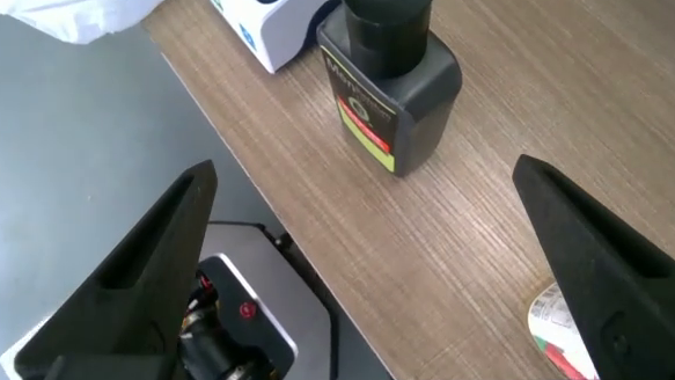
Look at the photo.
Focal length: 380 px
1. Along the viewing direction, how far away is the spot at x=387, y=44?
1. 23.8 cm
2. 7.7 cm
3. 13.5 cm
3
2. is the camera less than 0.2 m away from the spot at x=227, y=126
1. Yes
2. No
2
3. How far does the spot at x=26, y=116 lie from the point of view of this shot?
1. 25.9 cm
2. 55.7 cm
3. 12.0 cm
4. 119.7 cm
4
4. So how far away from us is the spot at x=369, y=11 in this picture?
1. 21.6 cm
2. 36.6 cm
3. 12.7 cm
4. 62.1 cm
3
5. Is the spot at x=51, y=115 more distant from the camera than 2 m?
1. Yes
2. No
2
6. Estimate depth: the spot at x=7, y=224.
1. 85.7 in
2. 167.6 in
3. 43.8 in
3
